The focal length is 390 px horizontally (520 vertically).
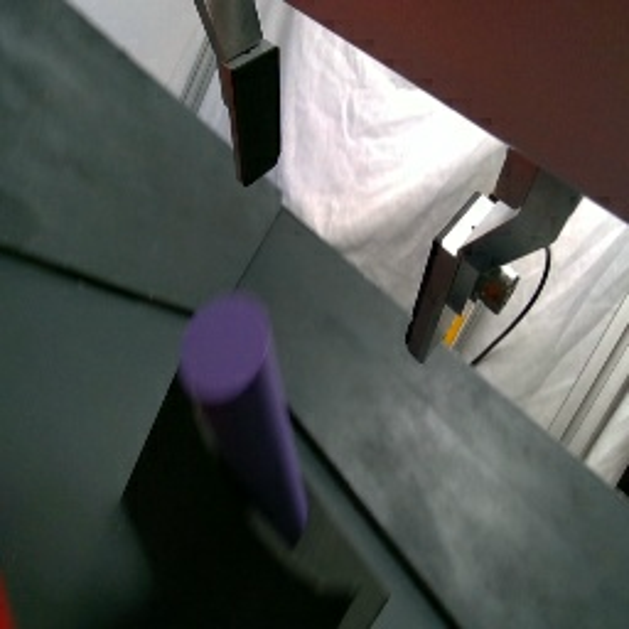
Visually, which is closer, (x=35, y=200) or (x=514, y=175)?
(x=514, y=175)

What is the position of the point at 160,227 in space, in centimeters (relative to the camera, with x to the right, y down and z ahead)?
(-16.8, -7.8, 44.0)

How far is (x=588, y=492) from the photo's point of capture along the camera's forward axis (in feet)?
1.238

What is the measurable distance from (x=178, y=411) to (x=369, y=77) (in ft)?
2.231

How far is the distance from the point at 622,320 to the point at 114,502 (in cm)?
54.5

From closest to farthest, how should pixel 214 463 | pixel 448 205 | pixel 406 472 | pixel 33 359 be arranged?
1. pixel 214 463
2. pixel 33 359
3. pixel 406 472
4. pixel 448 205

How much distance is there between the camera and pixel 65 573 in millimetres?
162

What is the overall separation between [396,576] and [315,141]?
59.6 centimetres

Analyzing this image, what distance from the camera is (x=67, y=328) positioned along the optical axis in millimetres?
295

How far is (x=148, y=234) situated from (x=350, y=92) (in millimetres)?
481

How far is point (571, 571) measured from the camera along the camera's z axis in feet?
1.112

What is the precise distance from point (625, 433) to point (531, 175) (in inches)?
18.62

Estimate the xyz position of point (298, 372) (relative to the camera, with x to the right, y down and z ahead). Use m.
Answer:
(-0.010, 0.049, 0.458)

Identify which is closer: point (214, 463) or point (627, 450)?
point (214, 463)

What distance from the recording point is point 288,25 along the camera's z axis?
83.2 centimetres

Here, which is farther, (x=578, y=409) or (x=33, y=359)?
(x=578, y=409)

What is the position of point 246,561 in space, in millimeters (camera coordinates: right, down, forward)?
(-26, 78, 163)

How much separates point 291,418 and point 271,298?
0.145m

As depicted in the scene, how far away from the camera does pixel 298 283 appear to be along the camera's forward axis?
543 millimetres

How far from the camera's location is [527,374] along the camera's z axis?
0.523m

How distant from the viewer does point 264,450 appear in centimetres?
15.8

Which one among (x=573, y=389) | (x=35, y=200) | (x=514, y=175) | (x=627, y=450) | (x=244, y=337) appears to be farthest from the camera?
(x=573, y=389)

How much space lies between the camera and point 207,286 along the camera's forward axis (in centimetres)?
49.4
